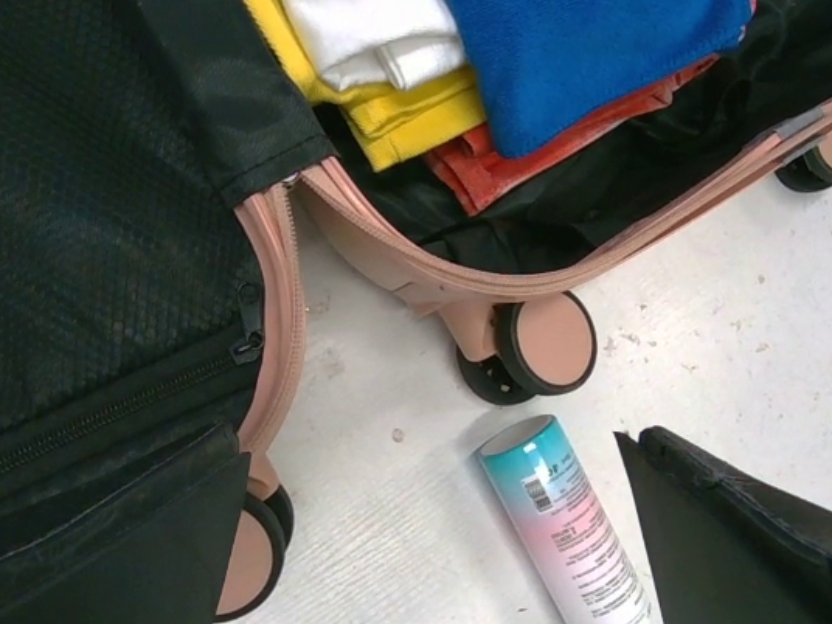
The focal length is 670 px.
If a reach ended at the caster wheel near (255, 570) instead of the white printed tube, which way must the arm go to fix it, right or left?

right

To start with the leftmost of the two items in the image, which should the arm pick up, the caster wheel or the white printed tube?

the caster wheel

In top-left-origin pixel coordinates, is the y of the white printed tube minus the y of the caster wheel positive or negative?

negative

